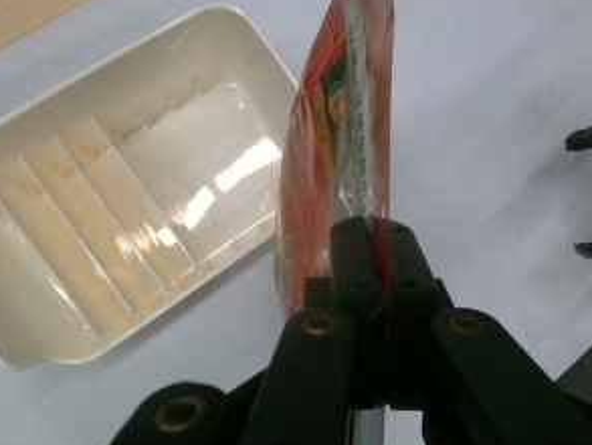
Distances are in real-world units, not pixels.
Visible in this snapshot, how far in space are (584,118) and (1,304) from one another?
507 millimetres

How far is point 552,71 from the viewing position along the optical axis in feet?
1.333

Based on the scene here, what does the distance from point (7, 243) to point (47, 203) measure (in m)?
0.039

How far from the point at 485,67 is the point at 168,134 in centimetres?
29.1

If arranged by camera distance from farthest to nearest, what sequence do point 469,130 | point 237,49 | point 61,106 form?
point 469,130
point 237,49
point 61,106

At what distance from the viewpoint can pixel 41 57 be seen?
0.359 m

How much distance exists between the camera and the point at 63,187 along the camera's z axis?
0.346 m

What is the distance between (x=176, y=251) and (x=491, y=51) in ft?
1.103

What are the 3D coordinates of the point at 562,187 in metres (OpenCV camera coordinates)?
(0.254, -0.034, 0.399)

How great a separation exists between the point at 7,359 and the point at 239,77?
0.253m

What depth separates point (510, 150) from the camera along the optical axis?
39.5cm

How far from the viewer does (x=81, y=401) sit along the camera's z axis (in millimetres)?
343

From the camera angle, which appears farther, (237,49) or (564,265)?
(564,265)

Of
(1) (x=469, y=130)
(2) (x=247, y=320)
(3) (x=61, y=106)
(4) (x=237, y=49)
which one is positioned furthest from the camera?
(1) (x=469, y=130)

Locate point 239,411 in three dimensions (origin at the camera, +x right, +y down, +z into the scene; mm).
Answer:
(-8, 27, 64)

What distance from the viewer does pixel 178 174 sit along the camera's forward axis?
35.9cm

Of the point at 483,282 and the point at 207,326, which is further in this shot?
the point at 483,282

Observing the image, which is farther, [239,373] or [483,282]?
[483,282]

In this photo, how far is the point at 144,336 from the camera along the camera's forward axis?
0.351m

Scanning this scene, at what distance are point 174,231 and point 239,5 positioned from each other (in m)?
0.201

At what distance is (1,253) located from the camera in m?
0.320

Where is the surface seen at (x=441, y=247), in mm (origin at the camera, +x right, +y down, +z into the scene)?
(130, 23, 382)

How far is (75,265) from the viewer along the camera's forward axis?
34.3 cm
